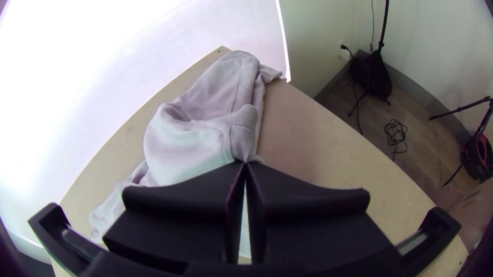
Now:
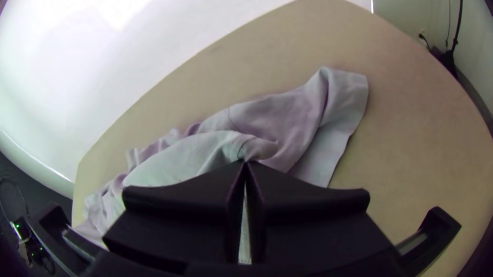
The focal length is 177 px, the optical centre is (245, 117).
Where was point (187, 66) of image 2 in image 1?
[110, 146]
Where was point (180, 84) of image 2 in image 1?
[108, 166]
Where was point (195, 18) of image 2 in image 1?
[108, 97]
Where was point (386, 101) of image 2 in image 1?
hidden
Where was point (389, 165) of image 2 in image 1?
hidden
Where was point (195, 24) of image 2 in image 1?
[109, 103]
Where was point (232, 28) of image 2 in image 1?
[142, 100]
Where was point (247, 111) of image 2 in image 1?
hidden
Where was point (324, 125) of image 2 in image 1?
hidden
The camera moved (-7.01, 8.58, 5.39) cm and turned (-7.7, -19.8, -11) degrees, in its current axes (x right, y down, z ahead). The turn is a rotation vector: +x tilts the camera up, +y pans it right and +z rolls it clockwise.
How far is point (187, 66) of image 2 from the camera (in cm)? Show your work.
Same point in image 1: (110, 146)
Lens distortion: too large to triangulate
Depth ≈ 39.4 cm
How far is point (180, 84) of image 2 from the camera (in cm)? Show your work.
Same point in image 1: (108, 166)
Lens distortion: too large to triangulate
Depth ≈ 36.1 cm
